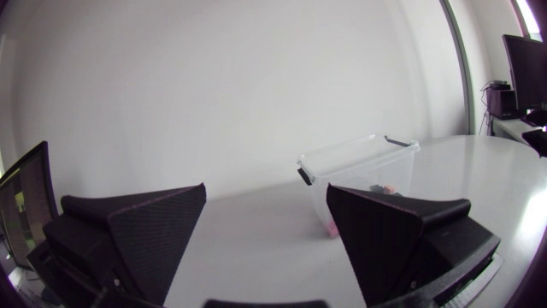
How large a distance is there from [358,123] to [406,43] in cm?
55.6

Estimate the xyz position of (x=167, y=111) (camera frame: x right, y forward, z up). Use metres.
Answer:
(-0.401, 0.714, 0.114)

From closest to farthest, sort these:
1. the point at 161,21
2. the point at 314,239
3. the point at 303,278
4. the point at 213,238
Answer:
the point at 303,278, the point at 314,239, the point at 213,238, the point at 161,21

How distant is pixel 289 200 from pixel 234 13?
75.5 centimetres

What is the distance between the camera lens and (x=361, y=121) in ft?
2.54

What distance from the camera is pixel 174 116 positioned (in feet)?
2.36

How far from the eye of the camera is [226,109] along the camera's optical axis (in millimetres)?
731

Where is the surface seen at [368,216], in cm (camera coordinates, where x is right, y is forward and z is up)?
(4.2, 6.7, -3.1)

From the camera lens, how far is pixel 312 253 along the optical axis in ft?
1.20

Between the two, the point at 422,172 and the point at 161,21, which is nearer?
the point at 422,172

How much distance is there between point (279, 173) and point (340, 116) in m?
0.35

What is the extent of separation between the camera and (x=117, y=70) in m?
0.66

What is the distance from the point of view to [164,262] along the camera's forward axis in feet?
0.20

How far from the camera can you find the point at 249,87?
2.373 ft

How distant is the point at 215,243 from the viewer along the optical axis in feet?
1.57

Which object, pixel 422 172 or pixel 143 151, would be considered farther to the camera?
pixel 143 151

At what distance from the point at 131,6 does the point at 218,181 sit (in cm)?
96.9

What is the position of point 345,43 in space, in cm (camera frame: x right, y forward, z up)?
(34.8, 71.5, 41.7)

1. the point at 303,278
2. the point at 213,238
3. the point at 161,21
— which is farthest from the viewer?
the point at 161,21

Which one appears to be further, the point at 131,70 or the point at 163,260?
the point at 131,70

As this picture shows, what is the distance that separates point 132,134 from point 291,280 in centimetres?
82.0

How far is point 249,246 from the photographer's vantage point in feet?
1.44

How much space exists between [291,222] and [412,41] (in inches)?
42.50
